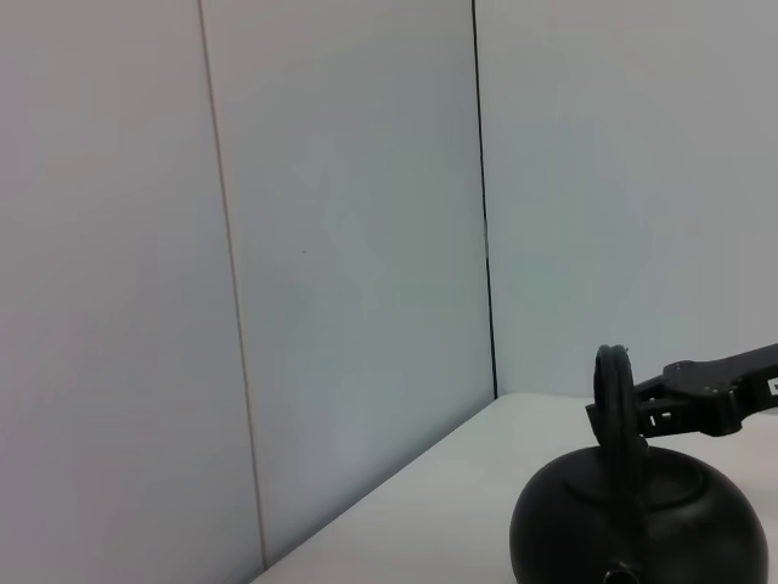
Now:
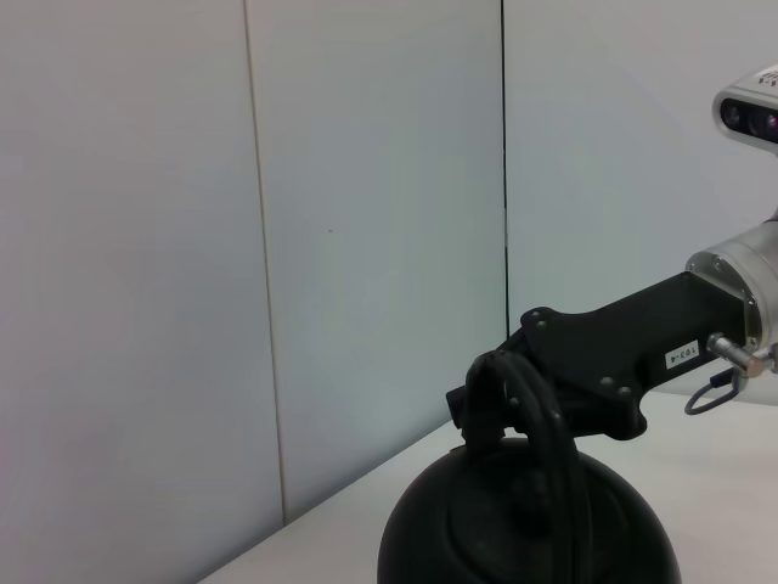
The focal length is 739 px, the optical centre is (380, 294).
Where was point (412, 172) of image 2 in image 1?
[389, 187]
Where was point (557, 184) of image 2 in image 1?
[538, 194]
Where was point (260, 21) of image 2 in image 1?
[222, 34]
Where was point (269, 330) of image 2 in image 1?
[242, 362]
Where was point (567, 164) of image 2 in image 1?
[548, 174]
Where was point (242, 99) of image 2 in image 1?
[205, 117]
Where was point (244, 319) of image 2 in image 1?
[215, 352]
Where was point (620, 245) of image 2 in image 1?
[605, 255]
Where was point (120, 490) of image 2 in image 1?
[83, 547]
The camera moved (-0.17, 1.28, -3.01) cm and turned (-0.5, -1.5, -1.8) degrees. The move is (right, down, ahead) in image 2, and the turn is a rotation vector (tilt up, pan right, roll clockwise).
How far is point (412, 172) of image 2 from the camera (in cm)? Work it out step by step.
In image 1: (389, 187)
Lens distortion: small
Without the rotation = (389, 187) rotated by (0.5, 1.5, 1.8) degrees = (412, 181)
Shift in y = 181 − 172 = 9 px, too small to triangulate
Estimated depth ≈ 67.2 cm
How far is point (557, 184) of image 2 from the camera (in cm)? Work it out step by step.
In image 1: (538, 194)
Lens distortion: small
Without the rotation = (538, 194) rotated by (0.5, 1.5, 1.8) degrees = (562, 192)
Shift in y = 192 − 184 = 8 px, too small to triangulate
Estimated depth ≈ 79.8 cm
